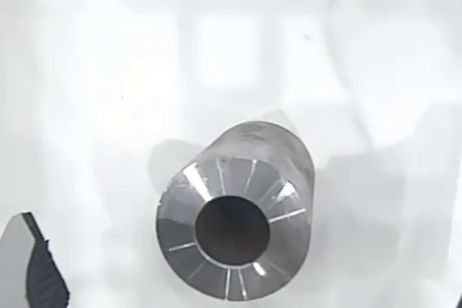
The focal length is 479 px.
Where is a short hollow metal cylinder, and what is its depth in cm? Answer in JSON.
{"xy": [232, 233], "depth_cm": 12.0}
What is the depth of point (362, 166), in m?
0.157
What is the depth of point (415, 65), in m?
0.145
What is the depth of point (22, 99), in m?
0.162
